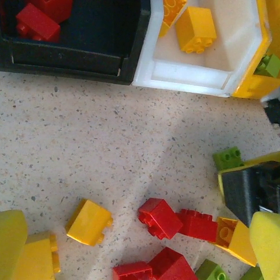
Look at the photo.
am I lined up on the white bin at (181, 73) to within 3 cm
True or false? false
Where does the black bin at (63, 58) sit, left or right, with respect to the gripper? left
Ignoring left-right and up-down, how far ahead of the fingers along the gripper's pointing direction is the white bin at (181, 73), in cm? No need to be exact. 17 cm
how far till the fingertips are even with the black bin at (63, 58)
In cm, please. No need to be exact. 14 cm
